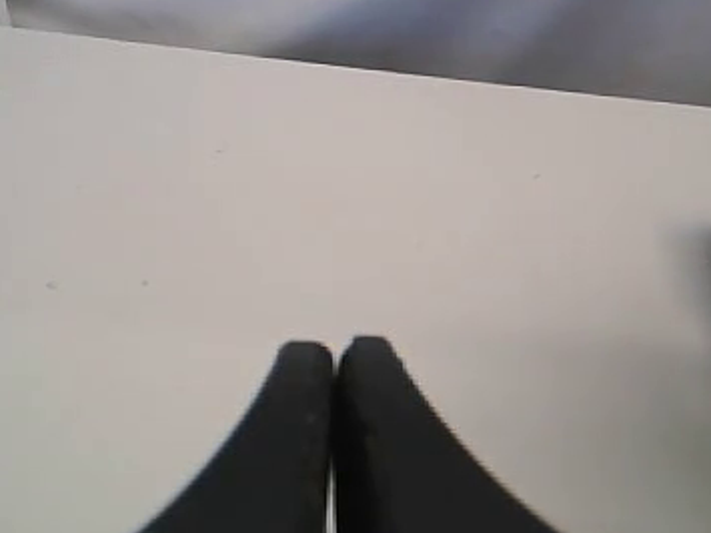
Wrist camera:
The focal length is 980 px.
the spot at pixel (215,411) depth value:
39.9 centimetres.
the spot at pixel (573,171) depth value:
59.6 centimetres.
the spot at pixel (157,177) depth value:
54.6 centimetres.
the spot at pixel (115,261) depth value:
47.6 centimetres.
the spot at pixel (621,45) depth value:
87.2 centimetres.
the spot at pixel (565,139) depth value:
63.1 centimetres.
distance camera to the spot at pixel (129,255):
48.2 centimetres.
